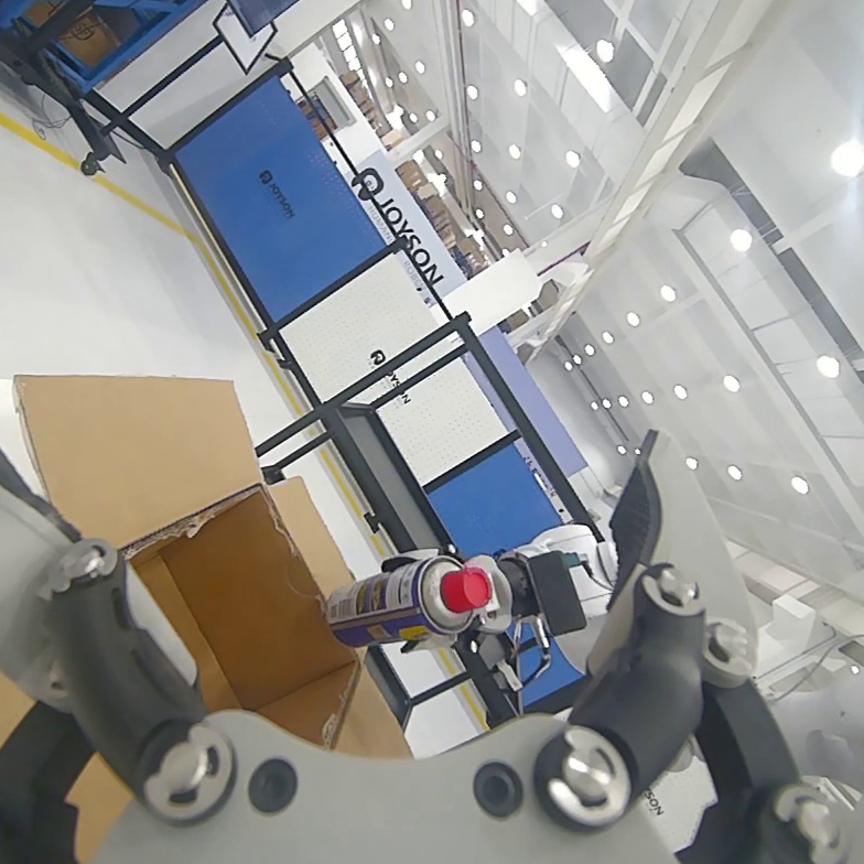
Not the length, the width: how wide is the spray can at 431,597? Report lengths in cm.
Maybe 6.1 centimeters.

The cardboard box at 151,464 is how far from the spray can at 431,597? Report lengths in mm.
Best guess: 243 millimeters.

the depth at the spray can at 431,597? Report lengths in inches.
Estimated at 16.8 inches.

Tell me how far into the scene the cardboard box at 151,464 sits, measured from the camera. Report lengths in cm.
It's 39.6 centimeters away.

